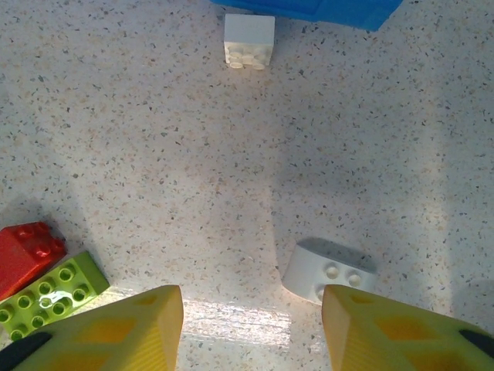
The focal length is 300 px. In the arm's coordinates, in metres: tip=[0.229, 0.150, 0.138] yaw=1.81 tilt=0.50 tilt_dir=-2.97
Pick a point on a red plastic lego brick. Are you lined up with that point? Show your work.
Red plastic lego brick: pixel (29, 251)
Going straight down, the gripper lands at: (246, 242)
Gap right in the picture ~ -0.137 m
Gap up in the picture ~ 0.000 m
Picture right, in the arm's axes = (cos(yaw), sin(yaw)) = (cos(1.81), sin(1.81)) = (-0.237, 0.972)
Picture up, in the arm's axes = (-sin(yaw), cos(yaw)) = (-0.972, -0.237)
Move = gap right * picture right + gap up * picture up = -0.137 * (-0.237, 0.972) + 0.000 * (-0.972, -0.237) = (0.032, -0.133) m
New position = tip + move = (0.229, 0.150) + (0.032, -0.133) = (0.261, 0.017) m
Length of the move = sqrt(0.032**2 + (-0.133)**2) = 0.137 m
Lined up (within 0.02 m)? 0.137 >= 0.02, so no
